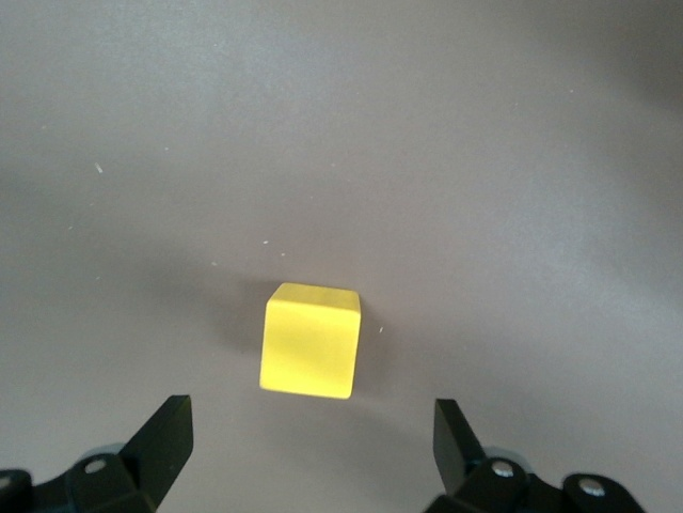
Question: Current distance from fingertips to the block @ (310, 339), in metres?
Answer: The block @ (310, 339) sits 0.05 metres from the gripper's fingertips.

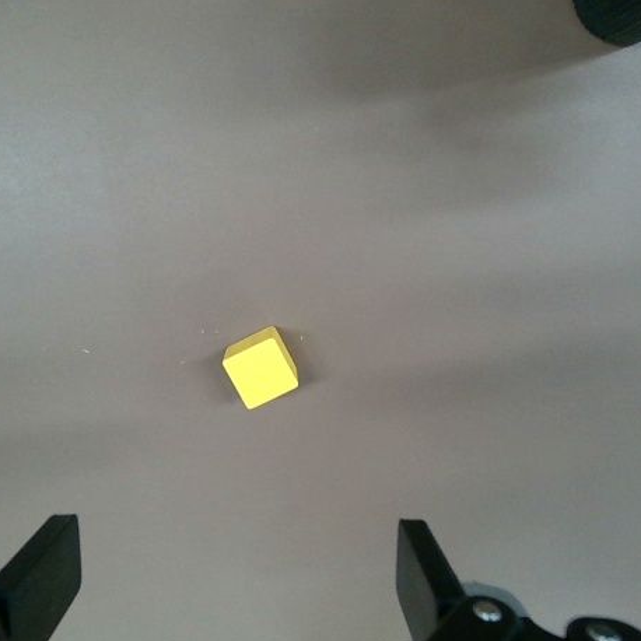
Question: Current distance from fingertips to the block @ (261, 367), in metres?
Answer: The block @ (261, 367) sits 0.29 metres from the gripper's fingertips.

